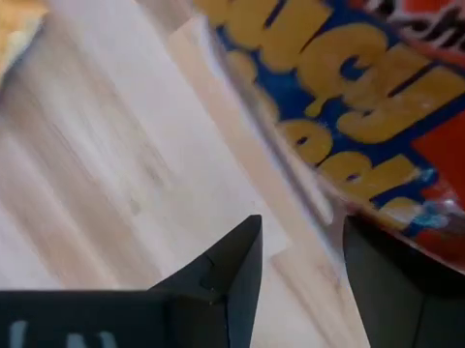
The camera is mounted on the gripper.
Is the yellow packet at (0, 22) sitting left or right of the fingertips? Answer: left
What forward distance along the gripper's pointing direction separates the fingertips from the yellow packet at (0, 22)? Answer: 98 millimetres
